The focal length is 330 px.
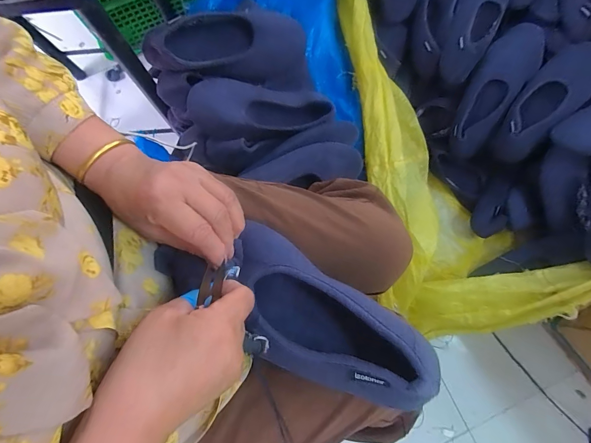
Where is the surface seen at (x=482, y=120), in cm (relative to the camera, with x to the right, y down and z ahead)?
(42.0, -22.7, 72.7)

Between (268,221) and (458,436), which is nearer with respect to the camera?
(268,221)

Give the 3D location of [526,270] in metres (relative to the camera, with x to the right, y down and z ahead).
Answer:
(0.483, 0.101, 0.685)

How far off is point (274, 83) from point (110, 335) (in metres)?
0.47

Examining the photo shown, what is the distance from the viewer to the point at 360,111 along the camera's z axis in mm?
696

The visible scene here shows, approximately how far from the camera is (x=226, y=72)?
1.768 ft

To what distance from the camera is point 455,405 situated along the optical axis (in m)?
0.75

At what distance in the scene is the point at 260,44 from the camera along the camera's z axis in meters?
0.52

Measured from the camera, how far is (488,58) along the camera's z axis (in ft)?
2.25

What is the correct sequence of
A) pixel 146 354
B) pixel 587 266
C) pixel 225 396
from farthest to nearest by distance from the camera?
pixel 587 266, pixel 225 396, pixel 146 354

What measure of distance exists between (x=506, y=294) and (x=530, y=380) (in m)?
0.26

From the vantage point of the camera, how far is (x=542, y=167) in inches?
28.24

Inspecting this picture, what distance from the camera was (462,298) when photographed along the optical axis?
691 millimetres

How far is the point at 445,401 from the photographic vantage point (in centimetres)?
75.8

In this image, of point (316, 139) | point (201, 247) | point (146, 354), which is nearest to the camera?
point (146, 354)

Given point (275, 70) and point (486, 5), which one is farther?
point (486, 5)

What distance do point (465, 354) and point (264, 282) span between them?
695mm

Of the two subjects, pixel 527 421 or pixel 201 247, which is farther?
pixel 527 421

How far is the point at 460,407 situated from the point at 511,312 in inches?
10.36

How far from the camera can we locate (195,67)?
50.1 cm

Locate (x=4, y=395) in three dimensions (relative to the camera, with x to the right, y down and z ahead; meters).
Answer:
(-0.131, 0.078, 0.149)

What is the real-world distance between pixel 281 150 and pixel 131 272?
33.9 cm

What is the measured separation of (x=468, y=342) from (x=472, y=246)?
22.8cm
